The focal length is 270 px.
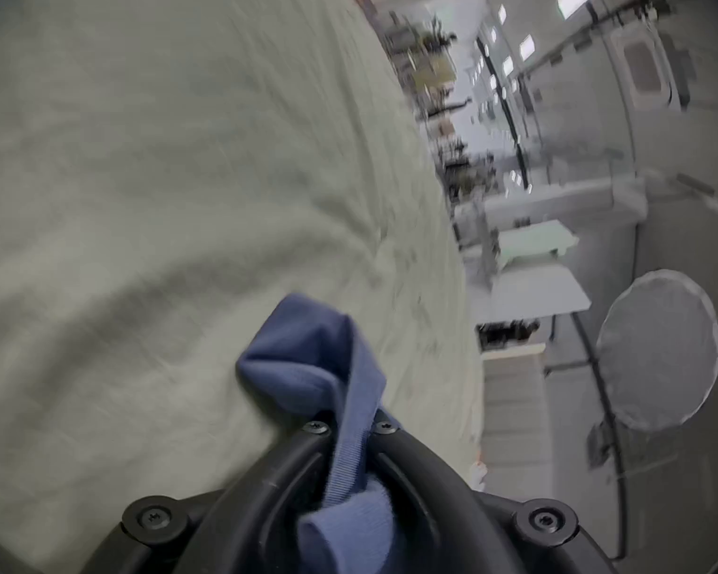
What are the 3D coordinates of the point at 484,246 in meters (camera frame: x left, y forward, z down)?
(-1.690, 3.340, -0.547)

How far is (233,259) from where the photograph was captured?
0.366 feet

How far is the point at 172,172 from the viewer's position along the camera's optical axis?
8.7 centimetres

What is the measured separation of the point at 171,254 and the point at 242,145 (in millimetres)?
75

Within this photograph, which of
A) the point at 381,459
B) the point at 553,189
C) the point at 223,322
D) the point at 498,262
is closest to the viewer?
the point at 381,459

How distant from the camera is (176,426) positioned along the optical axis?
73mm

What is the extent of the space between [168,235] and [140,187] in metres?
0.023

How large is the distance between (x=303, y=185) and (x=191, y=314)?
4.47 inches

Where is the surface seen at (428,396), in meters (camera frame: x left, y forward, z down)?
(-0.095, 0.337, 0.148)

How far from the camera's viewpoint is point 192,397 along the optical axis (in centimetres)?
8.2

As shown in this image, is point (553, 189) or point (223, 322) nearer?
point (223, 322)

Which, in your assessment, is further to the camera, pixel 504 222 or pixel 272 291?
pixel 504 222

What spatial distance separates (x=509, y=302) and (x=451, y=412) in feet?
10.016

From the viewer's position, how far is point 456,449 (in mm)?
510

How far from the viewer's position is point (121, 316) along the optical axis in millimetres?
64

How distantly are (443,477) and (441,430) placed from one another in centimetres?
38.4

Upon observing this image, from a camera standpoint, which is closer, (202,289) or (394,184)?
(202,289)

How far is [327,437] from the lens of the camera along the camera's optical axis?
0.270 feet

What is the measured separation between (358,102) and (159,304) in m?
0.328

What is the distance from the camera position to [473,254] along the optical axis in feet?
14.893

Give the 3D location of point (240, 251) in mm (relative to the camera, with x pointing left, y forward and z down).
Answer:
(55, 115, -17)

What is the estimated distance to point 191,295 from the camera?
0.091 metres

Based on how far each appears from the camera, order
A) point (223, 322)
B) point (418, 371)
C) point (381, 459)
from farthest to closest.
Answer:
point (418, 371) → point (223, 322) → point (381, 459)
